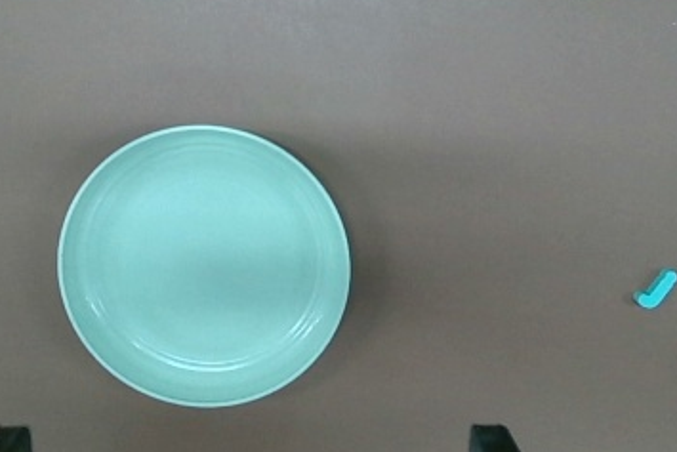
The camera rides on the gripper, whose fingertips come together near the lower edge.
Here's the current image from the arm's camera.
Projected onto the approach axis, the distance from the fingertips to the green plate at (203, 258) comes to 353 mm.
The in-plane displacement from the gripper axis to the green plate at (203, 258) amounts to 58 mm left and 36 mm down.
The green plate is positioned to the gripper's left.
